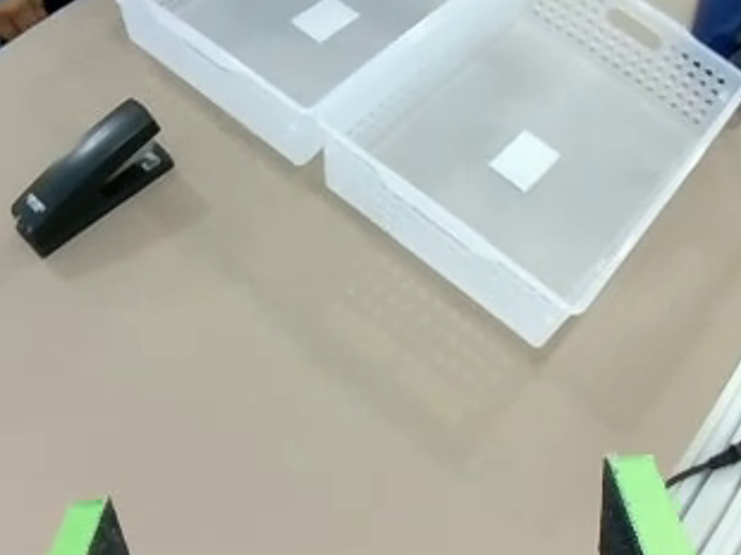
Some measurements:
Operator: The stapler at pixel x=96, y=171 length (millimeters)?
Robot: 119
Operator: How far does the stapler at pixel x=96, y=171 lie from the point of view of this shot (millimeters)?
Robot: 562
